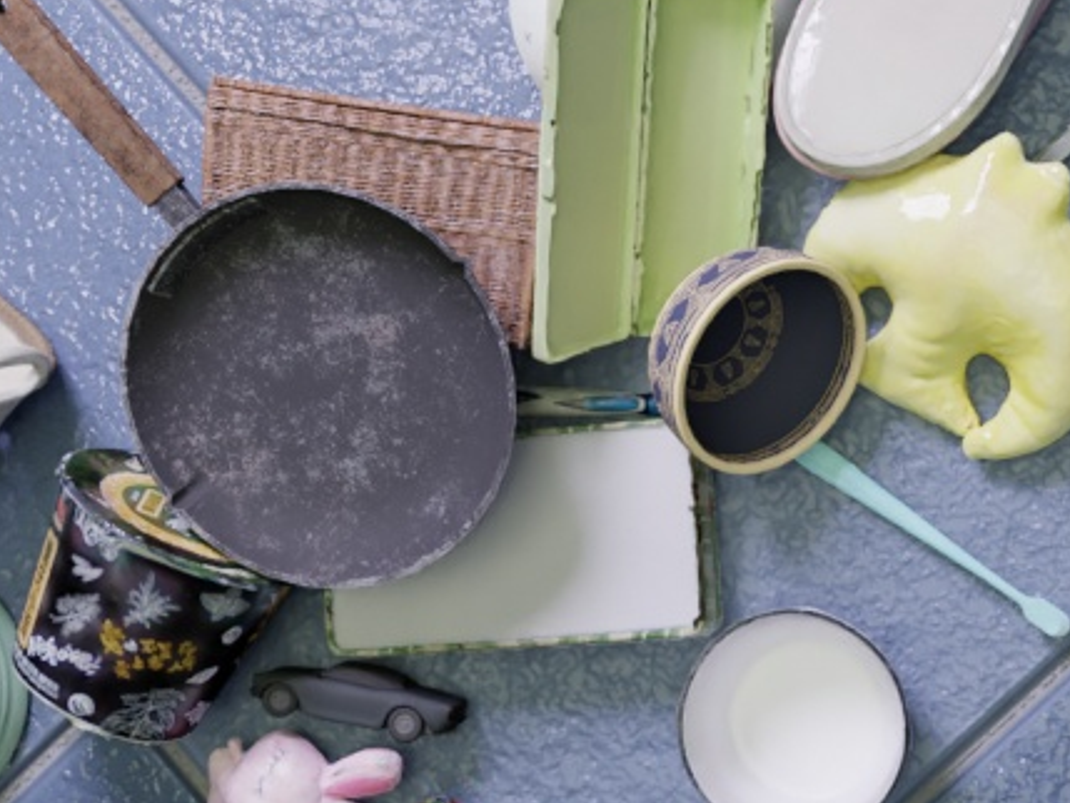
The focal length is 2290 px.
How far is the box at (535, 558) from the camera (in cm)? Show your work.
Edges: (326, 598), (715, 573)
True span ≈ 20.2 cm
Span in pixels = sqrt((715 - 326)^2 + (598 - 573)^2) = 390 px
Distance = focal length * true span / span in pixels = 2290 * 20.2 / 390 = 118.6 cm
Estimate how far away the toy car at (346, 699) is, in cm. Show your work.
Edges: (255, 676), (463, 722)
True span ≈ 11.1 cm
Span in pixels = sqrt((463 - 255)^2 + (722 - 676)^2) = 213 px
Distance = focal length * true span / span in pixels = 2290 * 11.1 / 213 = 119.3 cm
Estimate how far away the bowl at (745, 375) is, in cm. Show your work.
Edges: (757, 246), (757, 475)
True span ≈ 11.2 cm
Span in pixels = 475 - 246 = 229 px
Distance = focal length * true span / span in pixels = 2290 * 11.2 / 229 = 112.0 cm
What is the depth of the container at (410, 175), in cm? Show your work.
Edges: (201, 185), (534, 234)
True span ≈ 17.2 cm
Span in pixels = sqrt((534 - 201)^2 + (234 - 185)^2) = 337 px
Distance = focal length * true span / span in pixels = 2290 * 17.2 / 337 = 116.9 cm
